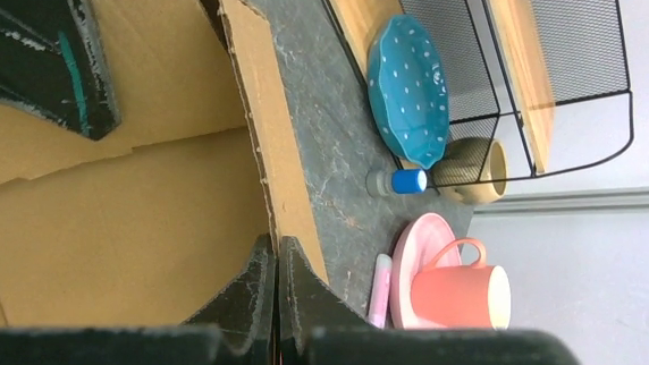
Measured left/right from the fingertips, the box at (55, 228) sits 10.2 cm to the left.
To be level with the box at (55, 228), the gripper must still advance 3.5 cm.
